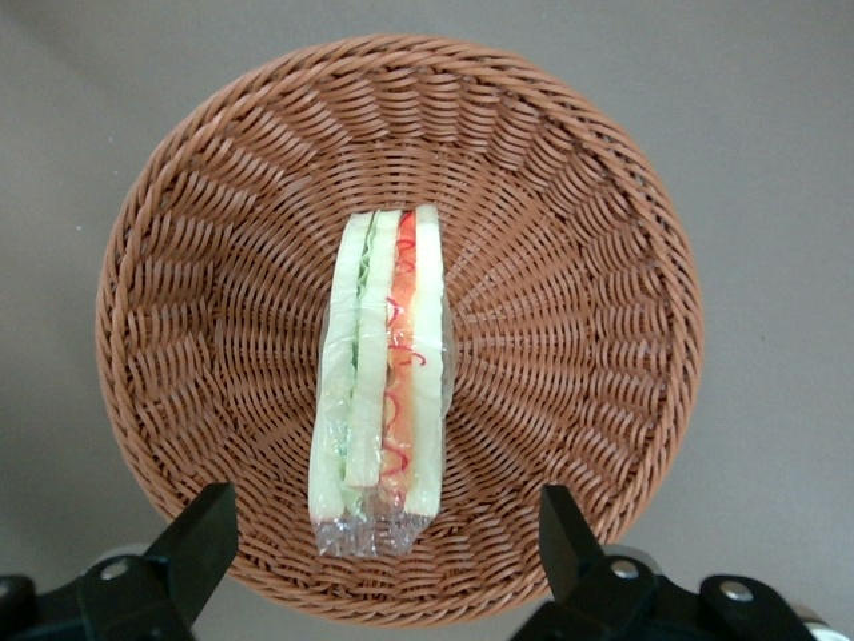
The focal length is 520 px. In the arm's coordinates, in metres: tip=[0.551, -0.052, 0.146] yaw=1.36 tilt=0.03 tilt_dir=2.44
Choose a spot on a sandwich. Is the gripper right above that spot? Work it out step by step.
Sandwich: at (380, 362)
Spot straight below the gripper: (396, 461)
Gap right in the picture: about -0.007 m
Gap up in the picture: about 0.031 m
Picture right, in the arm's axes = (cos(yaw), sin(yaw)) = (cos(1.36), sin(1.36)) = (0.209, 0.978)
Picture up, in the arm's axes = (-sin(yaw), cos(yaw)) = (-0.978, 0.209)
Move = gap right * picture right + gap up * picture up = -0.007 * (0.209, 0.978) + 0.031 * (-0.978, 0.209) = (-0.032, 0.000) m
New position = tip + move = (0.551, -0.052) + (-0.032, 0.000) = (0.519, -0.052) m
Length of the move = sqrt((-0.032)^2 + 0.000^2) = 0.032 m
Lined up (within 0.02 m)? 0.032 >= 0.02, so no
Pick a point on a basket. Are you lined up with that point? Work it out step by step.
Basket: at (601, 267)
Spot straight below the gripper: (396, 461)
Gap right in the picture: about 0.108 m
Gap up in the picture: about 0.066 m
Picture right, in the arm's axes = (cos(yaw), sin(yaw)) = (cos(1.36), sin(1.36)) = (0.209, 0.978)
Picture up, in the arm's axes = (-sin(yaw), cos(yaw)) = (-0.978, 0.209)
Move = gap right * picture right + gap up * picture up = 0.108 * (0.209, 0.978) + 0.066 * (-0.978, 0.209) = (-0.042, 0.119) m
New position = tip + move = (0.551, -0.052) + (-0.042, 0.119) = (0.509, 0.067) m
Length of the move = sqrt((-0.042)^2 + 0.119^2) = 0.126 m
Lined up (within 0.02 m)? 0.126 >= 0.02, so no
